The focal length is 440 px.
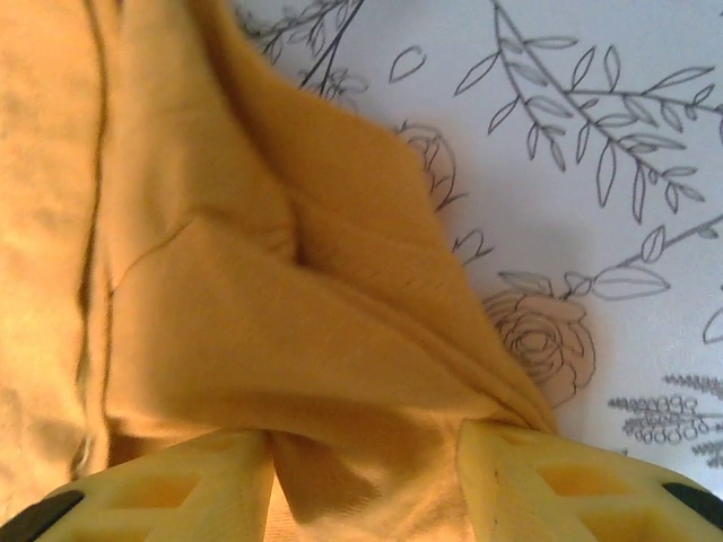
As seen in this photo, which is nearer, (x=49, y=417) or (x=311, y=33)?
(x=311, y=33)

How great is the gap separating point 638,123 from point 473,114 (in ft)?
0.09

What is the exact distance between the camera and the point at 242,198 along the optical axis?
0.275 feet

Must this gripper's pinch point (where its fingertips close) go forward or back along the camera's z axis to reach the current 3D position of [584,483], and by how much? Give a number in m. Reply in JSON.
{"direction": "back", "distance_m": 0.022}

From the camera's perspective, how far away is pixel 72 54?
0.09 m

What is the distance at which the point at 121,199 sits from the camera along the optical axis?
0.297 feet

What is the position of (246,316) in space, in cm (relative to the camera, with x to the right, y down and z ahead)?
(-2.2, 0.9, 8.4)

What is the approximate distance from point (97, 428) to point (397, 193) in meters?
0.10

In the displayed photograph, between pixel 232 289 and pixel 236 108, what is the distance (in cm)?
3.4

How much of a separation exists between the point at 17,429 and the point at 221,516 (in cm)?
10.3

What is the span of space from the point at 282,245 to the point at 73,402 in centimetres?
7.9

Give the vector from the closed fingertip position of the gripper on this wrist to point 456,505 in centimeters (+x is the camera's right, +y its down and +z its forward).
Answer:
(1.9, 1.5, 0.1)

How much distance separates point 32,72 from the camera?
3.73 inches

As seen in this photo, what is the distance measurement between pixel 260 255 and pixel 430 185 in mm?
34

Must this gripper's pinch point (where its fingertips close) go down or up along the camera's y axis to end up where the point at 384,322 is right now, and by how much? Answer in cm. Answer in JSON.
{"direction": "up", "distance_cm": 2.6}

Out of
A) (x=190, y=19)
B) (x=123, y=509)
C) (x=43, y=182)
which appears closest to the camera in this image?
(x=123, y=509)

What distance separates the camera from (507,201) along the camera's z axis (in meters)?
0.08

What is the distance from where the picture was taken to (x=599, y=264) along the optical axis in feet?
0.25

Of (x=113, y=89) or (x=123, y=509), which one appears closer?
(x=123, y=509)

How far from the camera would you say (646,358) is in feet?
0.26

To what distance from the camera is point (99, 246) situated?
0.10 meters

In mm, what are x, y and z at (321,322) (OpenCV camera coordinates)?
(-8, 10, 83)

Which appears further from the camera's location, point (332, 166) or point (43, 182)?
point (43, 182)

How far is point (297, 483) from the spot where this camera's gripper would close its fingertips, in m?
0.02

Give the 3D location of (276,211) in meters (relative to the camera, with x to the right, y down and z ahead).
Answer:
(-0.017, -0.011, 0.085)

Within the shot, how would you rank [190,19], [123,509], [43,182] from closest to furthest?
[123,509], [190,19], [43,182]

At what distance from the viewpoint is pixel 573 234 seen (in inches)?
3.02
